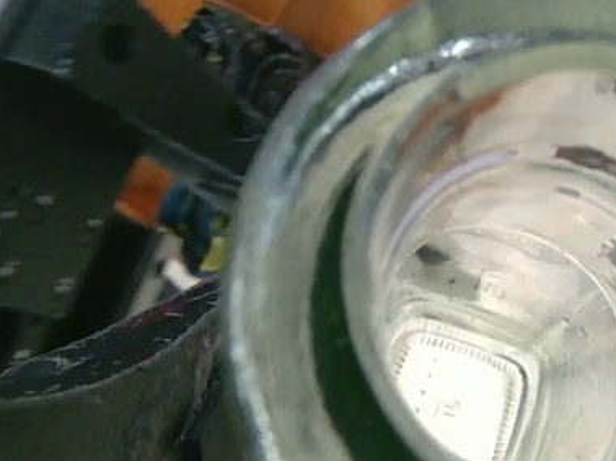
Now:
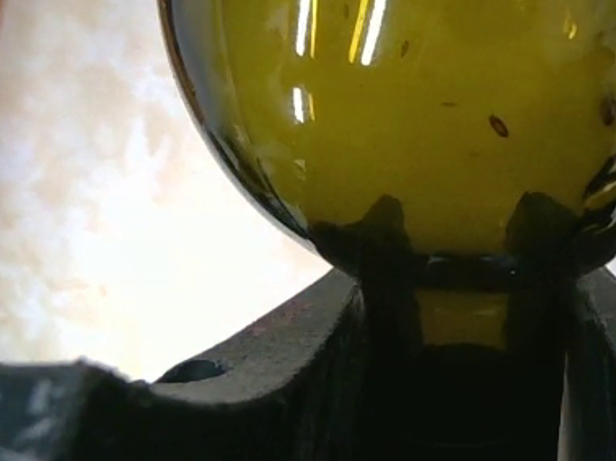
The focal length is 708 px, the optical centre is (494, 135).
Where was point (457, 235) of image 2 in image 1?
moved
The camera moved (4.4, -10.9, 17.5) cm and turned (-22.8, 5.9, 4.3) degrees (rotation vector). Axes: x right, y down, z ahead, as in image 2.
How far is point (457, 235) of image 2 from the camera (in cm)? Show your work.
In image 1: it moved, so can't triangulate
Depth by eye: about 8.5 cm
